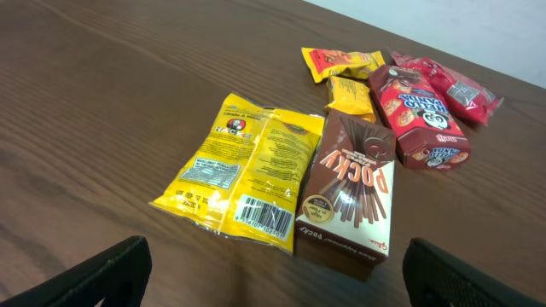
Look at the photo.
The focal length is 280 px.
- For alignment with the yellow packet located at [232, 191], would you move the gripper left or right? Answer in a sentence.
- In the photo, the yellow packet located at [232, 191] is found to the left of the gripper.
- How far am I from the red foil packet located at [473, 102], measured at the fingertips, in centimetres? Answer in a sentence.
- From the end effector fingertips to the red foil packet located at [473, 102] it is 37.8 cm.
- How far away along the pointing direction is the yellow packet located at [232, 191] from the gripper fingertips, in centimetres? Answer in a sentence.
- Measured along the approach axis, the fingertips are short of the yellow packet located at [232, 191] by 11.0 cm.
